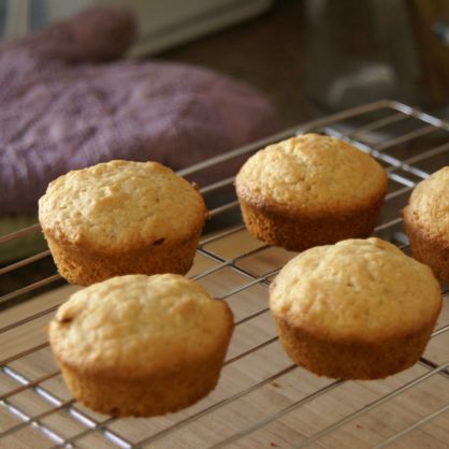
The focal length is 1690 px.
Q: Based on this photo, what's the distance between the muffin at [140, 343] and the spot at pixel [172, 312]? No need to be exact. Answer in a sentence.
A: The muffin at [140, 343] and the spot at pixel [172, 312] sit about 2 centimeters from each other.
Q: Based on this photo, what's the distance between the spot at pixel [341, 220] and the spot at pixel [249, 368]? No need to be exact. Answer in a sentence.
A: The spot at pixel [341, 220] and the spot at pixel [249, 368] sit about 9 centimeters from each other.
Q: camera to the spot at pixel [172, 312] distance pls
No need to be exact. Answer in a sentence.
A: Measured from the camera, the spot at pixel [172, 312] is 68 centimeters away.
